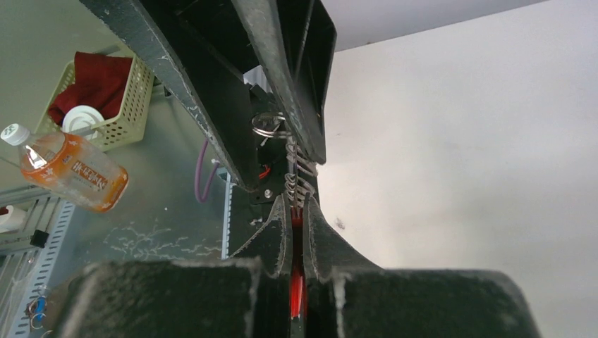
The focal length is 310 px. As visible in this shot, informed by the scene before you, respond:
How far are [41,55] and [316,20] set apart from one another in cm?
96.0

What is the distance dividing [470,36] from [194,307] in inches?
28.82

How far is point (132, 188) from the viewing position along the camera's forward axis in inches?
23.67

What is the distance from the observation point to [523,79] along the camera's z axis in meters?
0.527

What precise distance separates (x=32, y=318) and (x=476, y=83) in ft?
2.822

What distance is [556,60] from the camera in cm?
53.1

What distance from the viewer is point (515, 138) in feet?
1.553

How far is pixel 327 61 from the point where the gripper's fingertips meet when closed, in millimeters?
73

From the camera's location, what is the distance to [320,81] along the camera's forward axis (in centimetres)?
15.0

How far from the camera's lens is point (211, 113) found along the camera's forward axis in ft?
0.442

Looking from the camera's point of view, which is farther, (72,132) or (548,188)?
(72,132)

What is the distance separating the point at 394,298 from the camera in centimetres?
3.1

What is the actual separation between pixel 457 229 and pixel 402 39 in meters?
0.428

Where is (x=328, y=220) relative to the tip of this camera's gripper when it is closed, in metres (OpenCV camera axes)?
(0.043, 0.064, 0.328)

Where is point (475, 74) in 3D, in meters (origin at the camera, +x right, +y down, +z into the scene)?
(0.322, -0.175, 0.558)

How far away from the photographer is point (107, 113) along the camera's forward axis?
2.268 feet

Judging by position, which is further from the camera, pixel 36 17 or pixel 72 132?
pixel 36 17

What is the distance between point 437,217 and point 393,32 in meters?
0.474

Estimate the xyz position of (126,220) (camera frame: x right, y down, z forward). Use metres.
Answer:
(-0.325, 0.096, 0.561)

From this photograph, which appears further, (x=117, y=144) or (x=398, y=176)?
(x=117, y=144)

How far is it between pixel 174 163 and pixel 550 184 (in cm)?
63.6

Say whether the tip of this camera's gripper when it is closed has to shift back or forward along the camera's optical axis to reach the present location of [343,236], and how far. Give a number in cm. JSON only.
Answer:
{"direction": "forward", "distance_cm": 30.9}

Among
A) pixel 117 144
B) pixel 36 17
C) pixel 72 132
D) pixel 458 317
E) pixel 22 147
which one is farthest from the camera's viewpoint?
pixel 36 17

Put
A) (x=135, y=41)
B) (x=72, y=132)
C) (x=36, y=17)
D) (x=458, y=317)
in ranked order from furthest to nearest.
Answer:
(x=36, y=17) → (x=72, y=132) → (x=135, y=41) → (x=458, y=317)

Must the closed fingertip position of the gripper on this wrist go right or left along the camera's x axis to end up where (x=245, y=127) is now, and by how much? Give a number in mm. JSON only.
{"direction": "left", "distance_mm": 27}

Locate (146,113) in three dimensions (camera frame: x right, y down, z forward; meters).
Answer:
(-0.363, -0.131, 0.706)

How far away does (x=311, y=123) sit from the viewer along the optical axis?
12.9 cm
